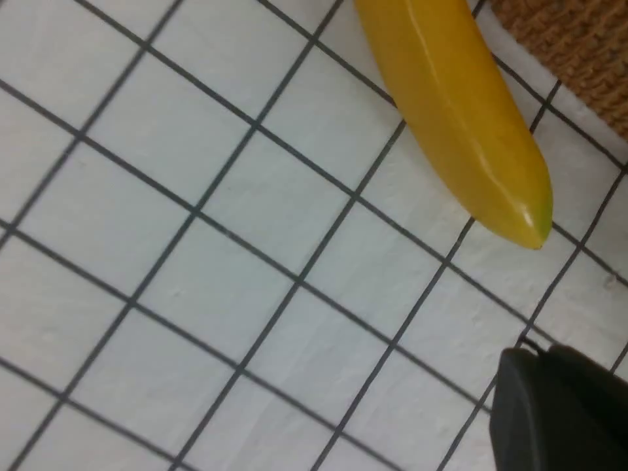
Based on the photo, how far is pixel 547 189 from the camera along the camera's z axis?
0.760 feet

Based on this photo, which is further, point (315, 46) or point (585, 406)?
point (315, 46)

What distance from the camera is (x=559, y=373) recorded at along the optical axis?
0.342 ft

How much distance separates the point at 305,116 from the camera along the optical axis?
235 mm

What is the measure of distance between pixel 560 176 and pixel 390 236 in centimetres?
8.4

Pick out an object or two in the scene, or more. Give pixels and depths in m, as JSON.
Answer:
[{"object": "banana", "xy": [460, 123], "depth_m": 0.217}]

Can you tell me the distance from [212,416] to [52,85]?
13.5 centimetres

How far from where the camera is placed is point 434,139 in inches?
8.74

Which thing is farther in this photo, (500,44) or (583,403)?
(500,44)

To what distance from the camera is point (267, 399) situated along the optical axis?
0.230 meters

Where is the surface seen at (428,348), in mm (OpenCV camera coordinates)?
(48, 48, 247)

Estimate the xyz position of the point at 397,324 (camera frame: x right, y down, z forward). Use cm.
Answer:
(3.4, 3.7, 24.4)

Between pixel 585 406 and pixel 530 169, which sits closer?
pixel 585 406

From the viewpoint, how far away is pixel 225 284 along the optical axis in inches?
8.88

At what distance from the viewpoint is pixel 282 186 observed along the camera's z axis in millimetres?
232

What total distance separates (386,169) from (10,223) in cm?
14.3

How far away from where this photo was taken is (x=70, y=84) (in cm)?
21.4

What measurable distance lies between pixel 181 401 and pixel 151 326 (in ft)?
0.100
